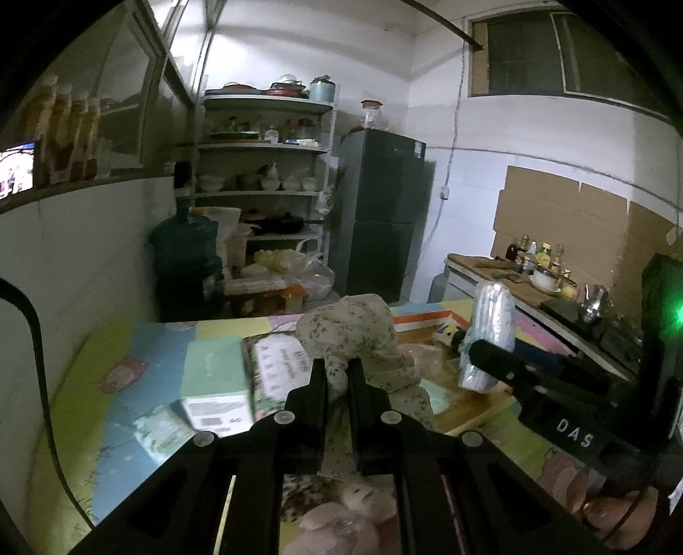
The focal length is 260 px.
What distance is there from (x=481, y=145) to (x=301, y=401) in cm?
209.7

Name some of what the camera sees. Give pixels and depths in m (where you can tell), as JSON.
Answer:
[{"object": "flat printed packet", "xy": [282, 367], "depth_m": 0.259}, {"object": "large blue water jug", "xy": [188, 265]}, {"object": "pink plush toy", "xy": [342, 517], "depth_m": 0.151}, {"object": "pastel patchwork play mat", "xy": [86, 384]}, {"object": "dark refrigerator", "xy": [380, 214], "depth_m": 1.949}]

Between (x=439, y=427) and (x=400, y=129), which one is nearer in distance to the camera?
(x=439, y=427)

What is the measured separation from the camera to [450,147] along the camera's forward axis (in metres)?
1.759

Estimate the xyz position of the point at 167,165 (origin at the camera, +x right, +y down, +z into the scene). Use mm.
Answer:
(-876, -675, 1001)

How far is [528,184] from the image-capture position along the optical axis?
1208 mm

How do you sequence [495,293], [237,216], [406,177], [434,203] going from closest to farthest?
[495,293] → [237,216] → [406,177] → [434,203]

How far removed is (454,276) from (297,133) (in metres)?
1.644

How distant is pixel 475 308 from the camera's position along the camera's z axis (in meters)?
0.163

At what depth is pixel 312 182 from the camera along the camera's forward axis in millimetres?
1849

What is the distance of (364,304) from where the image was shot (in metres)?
0.143

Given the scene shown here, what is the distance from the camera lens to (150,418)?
0.638ft

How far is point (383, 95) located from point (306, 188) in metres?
1.328

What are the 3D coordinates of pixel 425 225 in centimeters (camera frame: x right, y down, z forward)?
(77.3, -64.8, 220.3)

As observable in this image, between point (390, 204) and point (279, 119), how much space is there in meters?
1.185

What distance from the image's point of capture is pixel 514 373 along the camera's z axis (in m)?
0.123

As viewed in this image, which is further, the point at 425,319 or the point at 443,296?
the point at 443,296

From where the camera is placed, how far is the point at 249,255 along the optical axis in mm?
1627
